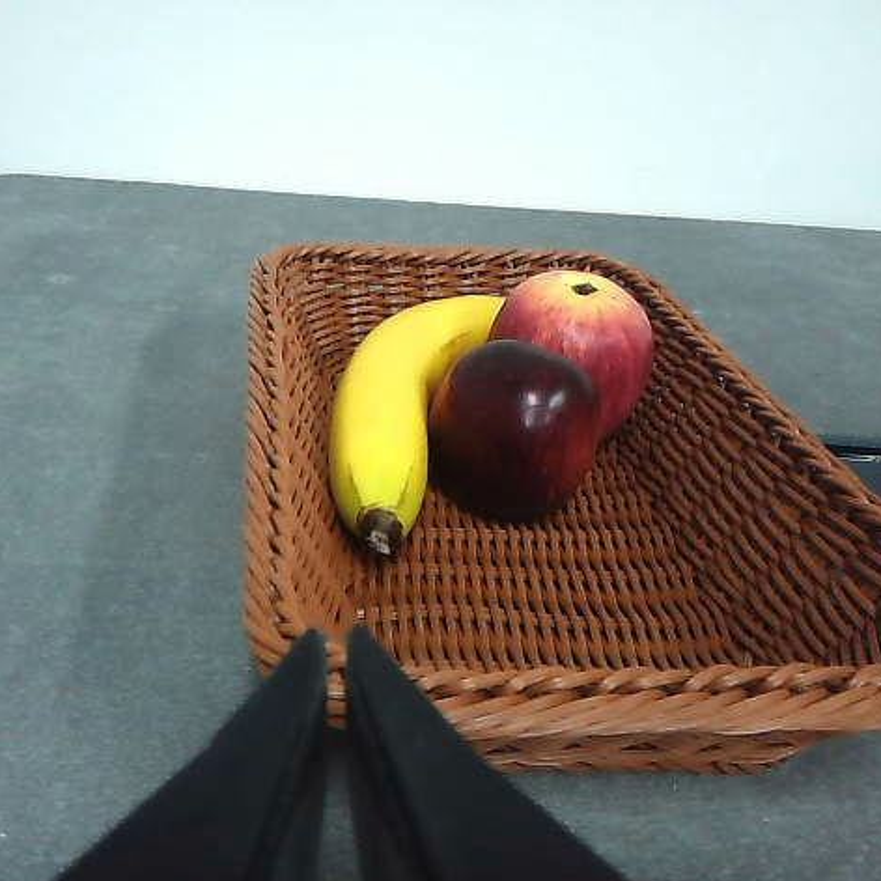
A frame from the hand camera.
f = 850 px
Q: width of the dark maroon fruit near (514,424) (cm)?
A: I'd say 6.0 cm.
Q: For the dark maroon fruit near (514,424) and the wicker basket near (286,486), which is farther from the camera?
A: That would be the dark maroon fruit.
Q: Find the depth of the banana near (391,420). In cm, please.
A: About 30.8 cm.
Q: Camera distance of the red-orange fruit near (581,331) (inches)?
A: It's roughly 13.2 in from the lens.
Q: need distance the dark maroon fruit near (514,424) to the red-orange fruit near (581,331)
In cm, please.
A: Estimated: 6.3 cm.
